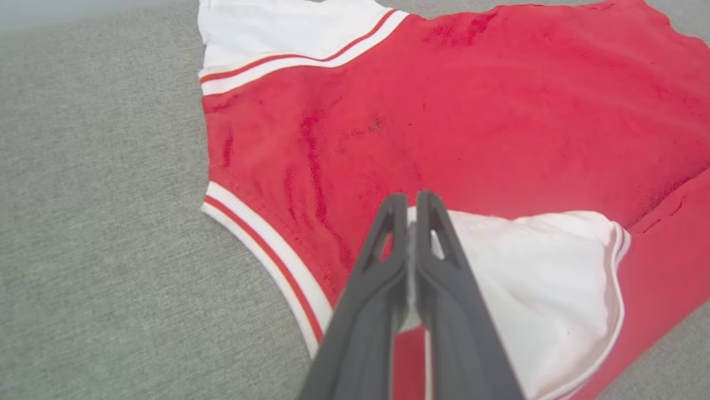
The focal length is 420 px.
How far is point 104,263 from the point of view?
21.7 cm

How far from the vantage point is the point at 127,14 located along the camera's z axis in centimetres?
33.3

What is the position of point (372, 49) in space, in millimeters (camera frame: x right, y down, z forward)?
(12, -113, 308)

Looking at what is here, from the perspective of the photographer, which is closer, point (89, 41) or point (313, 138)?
point (313, 138)

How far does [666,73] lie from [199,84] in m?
0.367

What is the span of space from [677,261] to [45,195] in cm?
34.4

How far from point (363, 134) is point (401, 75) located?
0.212ft

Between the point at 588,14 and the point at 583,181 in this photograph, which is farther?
the point at 588,14

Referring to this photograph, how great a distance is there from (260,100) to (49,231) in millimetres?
125

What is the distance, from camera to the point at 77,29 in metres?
0.323

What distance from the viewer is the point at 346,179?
0.797 feet

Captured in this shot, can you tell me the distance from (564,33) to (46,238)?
37.4 centimetres

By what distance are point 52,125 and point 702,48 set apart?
1.707ft

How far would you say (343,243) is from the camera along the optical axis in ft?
0.725

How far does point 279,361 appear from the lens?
196 millimetres

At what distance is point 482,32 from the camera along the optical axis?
1.074 ft

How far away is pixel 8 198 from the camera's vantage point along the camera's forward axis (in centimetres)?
23.6

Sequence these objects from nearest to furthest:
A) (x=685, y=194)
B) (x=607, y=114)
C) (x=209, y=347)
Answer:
(x=209, y=347)
(x=685, y=194)
(x=607, y=114)

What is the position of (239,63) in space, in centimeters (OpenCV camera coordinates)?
(-7.6, -9.2, 29.0)

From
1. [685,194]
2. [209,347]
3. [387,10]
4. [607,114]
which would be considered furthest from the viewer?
[387,10]

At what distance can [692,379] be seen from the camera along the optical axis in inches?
7.86

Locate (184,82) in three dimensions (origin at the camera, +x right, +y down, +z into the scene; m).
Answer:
(-0.109, -0.077, 0.287)

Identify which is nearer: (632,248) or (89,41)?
(632,248)
